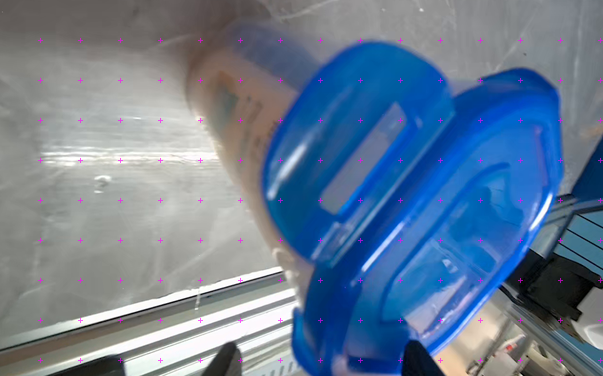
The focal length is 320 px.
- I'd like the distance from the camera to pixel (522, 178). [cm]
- roughly 8.3 cm
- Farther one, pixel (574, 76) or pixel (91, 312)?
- pixel (574, 76)
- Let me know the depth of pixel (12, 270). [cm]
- roughly 17.4 cm
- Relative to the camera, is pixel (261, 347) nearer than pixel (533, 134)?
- no
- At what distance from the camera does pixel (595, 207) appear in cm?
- roughly 62.6 cm
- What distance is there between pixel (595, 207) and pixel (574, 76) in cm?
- roughly 38.5 cm
